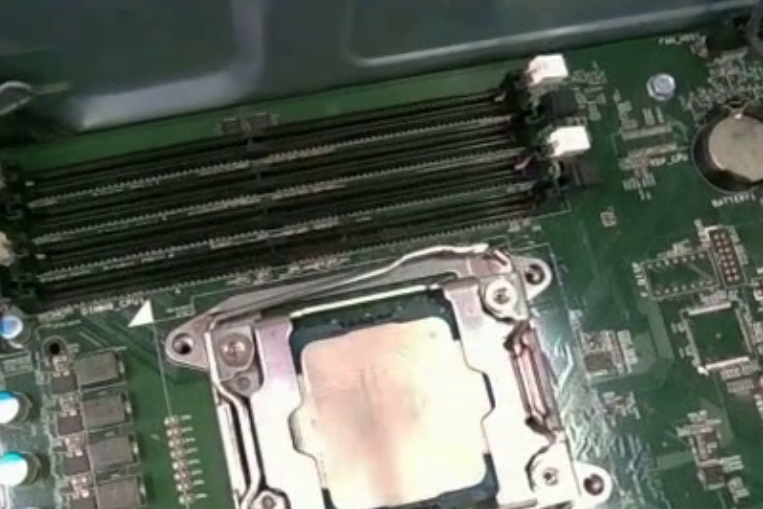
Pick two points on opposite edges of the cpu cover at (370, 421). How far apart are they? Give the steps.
True size: about 8.3 cm
Endpoints: (226, 457), (550, 378)
Size in pixels = sqrt((550 - 226)^2 + (457 - 378)^2) = 333 px
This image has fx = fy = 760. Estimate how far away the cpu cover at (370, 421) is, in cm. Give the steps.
Depth = focal length * true size / size in pixels = 760 * 8.3 / 333 = 18.9 cm
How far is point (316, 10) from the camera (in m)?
0.177
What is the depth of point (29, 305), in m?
0.186
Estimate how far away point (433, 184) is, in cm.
20.2
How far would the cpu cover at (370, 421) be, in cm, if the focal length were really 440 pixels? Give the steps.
Depth = focal length * true size / size in pixels = 440 * 8.3 / 333 = 11.0 cm
